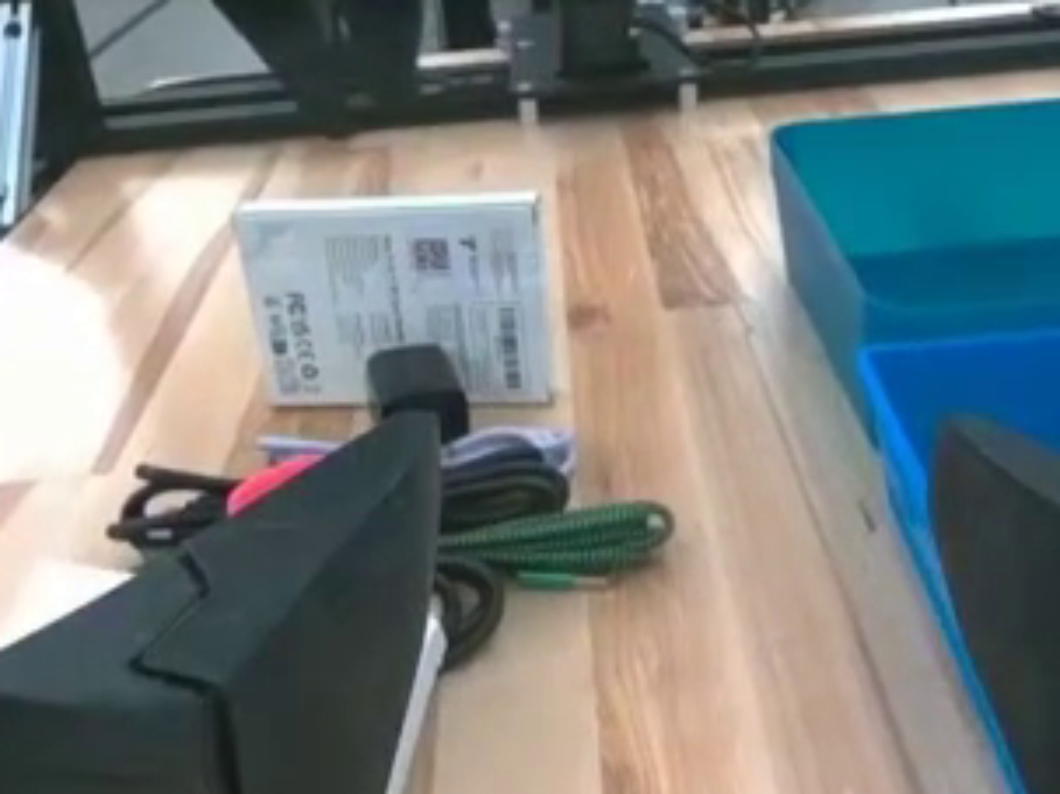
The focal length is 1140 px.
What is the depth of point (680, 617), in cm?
34.2
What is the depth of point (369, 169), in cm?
70.9
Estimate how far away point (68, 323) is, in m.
0.549
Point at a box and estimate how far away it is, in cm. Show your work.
Position in the image: (379, 274)
Opposite edges: (252, 306), (542, 298)
Apparent size = sqrt((542 - 252)^2 + (306 - 298)^2) = 290 px
True size ≈ 11.5 cm
Depth = focal length * true size / apparent size = 1140 * 11.5 / 290 = 45.2 cm
